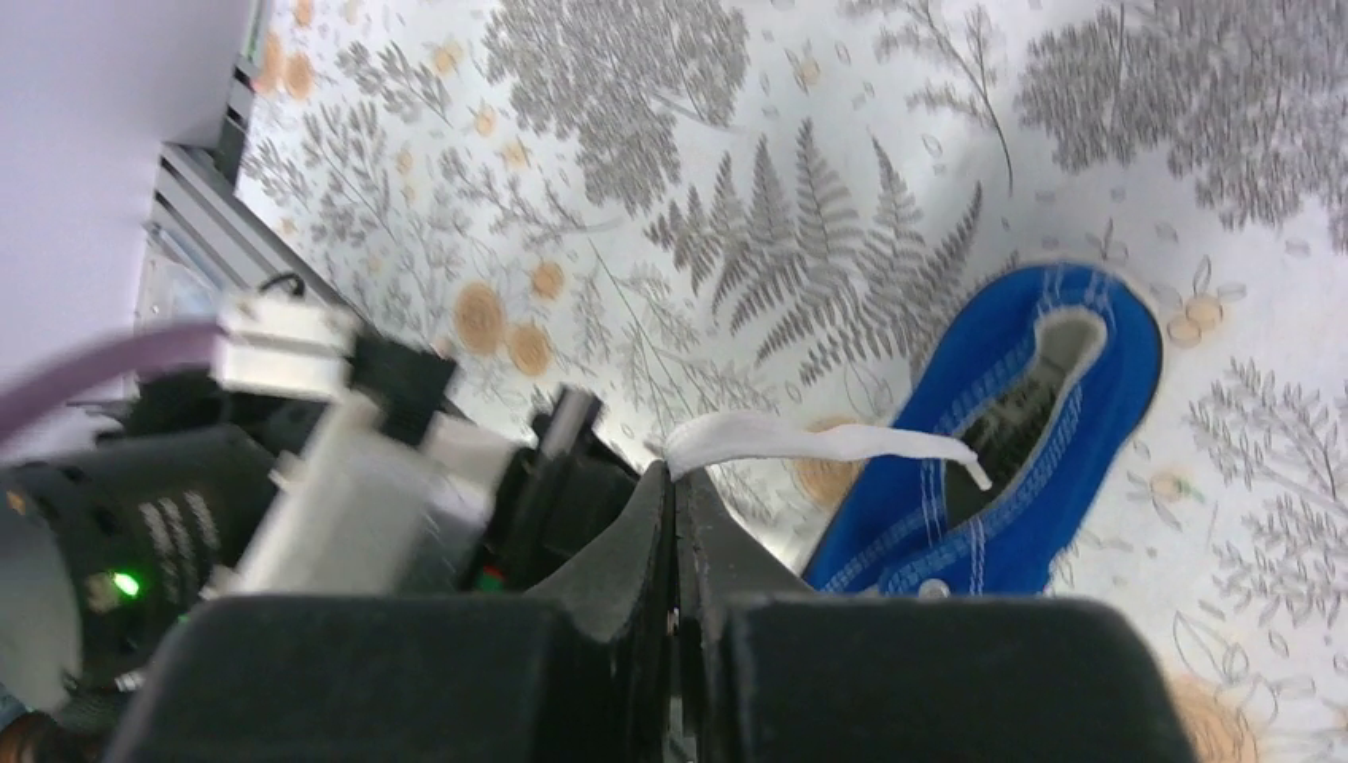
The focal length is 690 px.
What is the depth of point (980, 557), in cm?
20.4
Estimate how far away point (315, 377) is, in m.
0.11
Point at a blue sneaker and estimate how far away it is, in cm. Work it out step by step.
Position in the image: (1037, 388)
Opposite edges: (910, 400), (1089, 503)
Size in the image = √((1089 − 910)² + (503 − 400)²) = 207 px
True size ≈ 6.1 cm
Distance from the camera = focal length × true size / size in the image = 690 × 6.1 / 207 = 20.3 cm
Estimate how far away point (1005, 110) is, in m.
0.24
